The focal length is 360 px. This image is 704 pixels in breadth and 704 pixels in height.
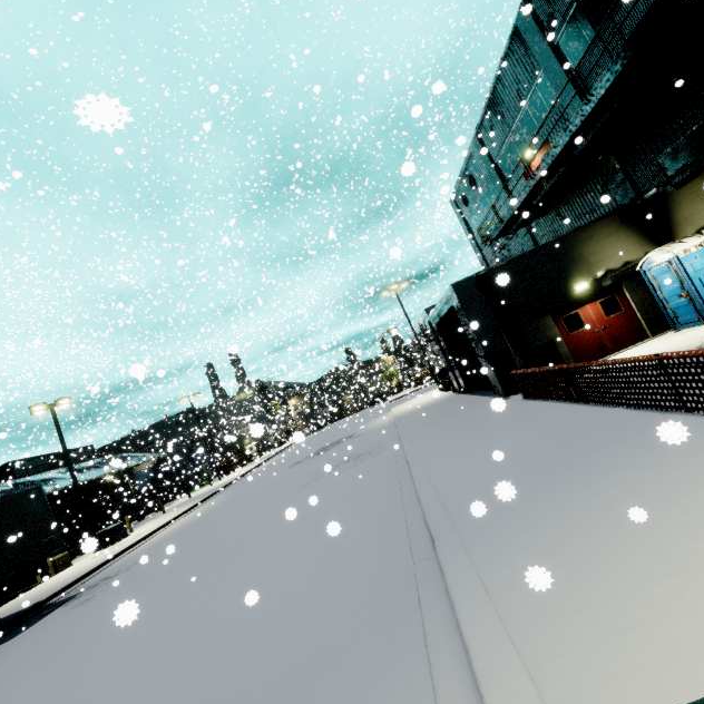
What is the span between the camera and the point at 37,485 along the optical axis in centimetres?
1404

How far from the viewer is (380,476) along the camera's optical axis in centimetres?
1134

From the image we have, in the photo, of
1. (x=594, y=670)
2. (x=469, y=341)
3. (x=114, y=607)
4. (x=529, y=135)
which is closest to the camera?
(x=594, y=670)

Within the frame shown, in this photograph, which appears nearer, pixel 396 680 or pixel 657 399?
pixel 396 680

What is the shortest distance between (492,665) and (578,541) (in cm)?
170

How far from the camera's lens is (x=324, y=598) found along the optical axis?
536 centimetres

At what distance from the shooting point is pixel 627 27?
12.0 metres

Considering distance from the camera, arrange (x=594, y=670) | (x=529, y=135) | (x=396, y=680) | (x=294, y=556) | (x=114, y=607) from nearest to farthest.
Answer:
1. (x=594, y=670)
2. (x=396, y=680)
3. (x=294, y=556)
4. (x=114, y=607)
5. (x=529, y=135)

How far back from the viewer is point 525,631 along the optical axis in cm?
293

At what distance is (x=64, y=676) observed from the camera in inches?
264

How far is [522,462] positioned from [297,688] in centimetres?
485

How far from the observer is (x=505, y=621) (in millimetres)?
3120

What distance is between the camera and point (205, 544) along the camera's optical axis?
12575mm

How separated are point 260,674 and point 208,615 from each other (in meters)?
2.93

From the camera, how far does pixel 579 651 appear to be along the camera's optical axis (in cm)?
255

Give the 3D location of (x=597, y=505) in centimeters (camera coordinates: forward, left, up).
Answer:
(423, -290, -182)

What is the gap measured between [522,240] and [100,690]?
26810 millimetres

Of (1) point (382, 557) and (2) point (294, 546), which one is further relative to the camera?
(2) point (294, 546)

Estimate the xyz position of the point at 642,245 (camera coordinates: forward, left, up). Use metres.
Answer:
(14.04, -11.40, 4.17)

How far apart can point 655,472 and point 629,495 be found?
1.83 ft

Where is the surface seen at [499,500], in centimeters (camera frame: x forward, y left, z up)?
(544, -225, -227)

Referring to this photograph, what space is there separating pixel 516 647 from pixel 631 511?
5.68ft

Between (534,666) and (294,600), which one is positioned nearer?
(534,666)
